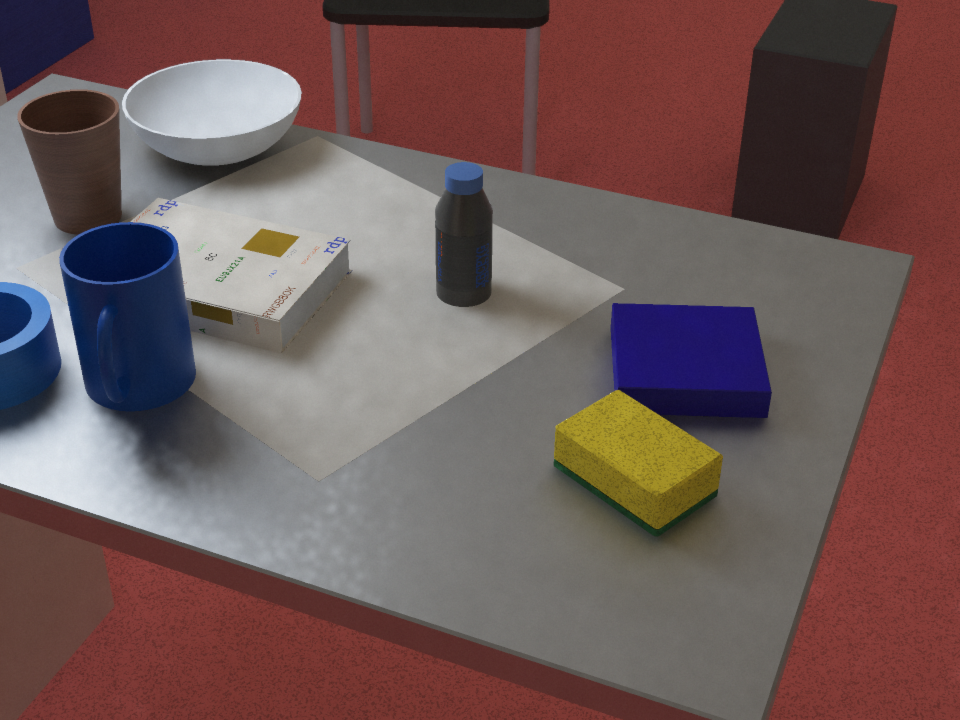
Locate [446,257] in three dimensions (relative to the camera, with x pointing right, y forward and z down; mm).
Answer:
(-27, 1127, -83)

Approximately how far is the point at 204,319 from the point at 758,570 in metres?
0.48

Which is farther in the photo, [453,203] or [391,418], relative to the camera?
[453,203]

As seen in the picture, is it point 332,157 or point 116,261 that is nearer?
point 116,261

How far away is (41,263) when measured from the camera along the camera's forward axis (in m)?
1.20

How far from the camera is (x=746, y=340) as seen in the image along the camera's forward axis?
1072 mm

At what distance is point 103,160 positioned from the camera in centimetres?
119.9

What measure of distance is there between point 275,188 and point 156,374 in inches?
13.07

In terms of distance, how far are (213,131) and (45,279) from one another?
282mm

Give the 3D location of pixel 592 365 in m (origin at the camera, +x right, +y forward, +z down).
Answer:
(0.088, 1.088, 0.004)

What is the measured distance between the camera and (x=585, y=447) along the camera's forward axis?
952 mm

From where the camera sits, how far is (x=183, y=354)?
103.9cm

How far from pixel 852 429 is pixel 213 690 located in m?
1.18

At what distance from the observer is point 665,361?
1050 mm

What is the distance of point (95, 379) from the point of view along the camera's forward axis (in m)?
1.03

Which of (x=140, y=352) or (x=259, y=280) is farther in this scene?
(x=259, y=280)

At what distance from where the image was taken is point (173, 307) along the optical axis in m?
1.01
